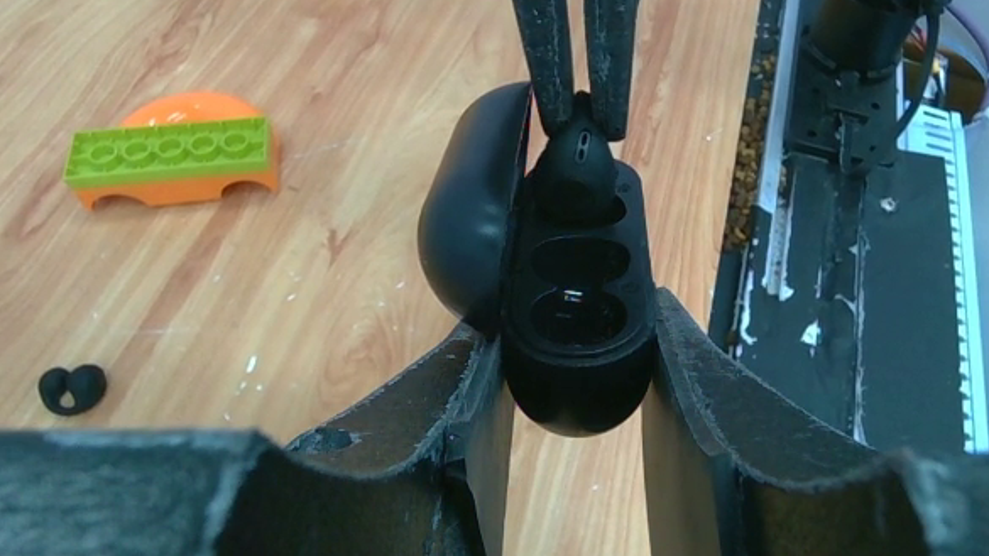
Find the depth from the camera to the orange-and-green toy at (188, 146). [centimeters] 38.0cm.
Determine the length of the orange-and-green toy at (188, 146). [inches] 4.0in.
